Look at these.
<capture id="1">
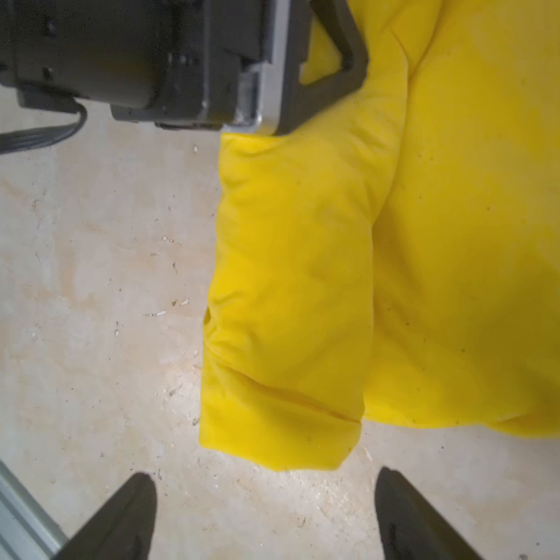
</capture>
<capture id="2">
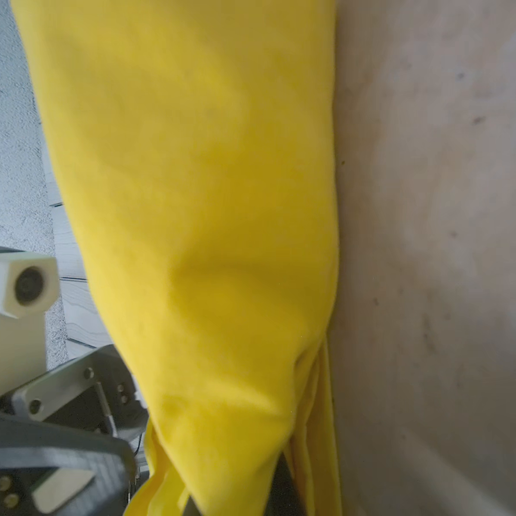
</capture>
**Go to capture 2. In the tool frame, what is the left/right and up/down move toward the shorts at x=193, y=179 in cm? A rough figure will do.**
Left: 1cm / up: 8cm.

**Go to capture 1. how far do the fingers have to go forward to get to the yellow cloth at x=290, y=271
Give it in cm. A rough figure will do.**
6cm.

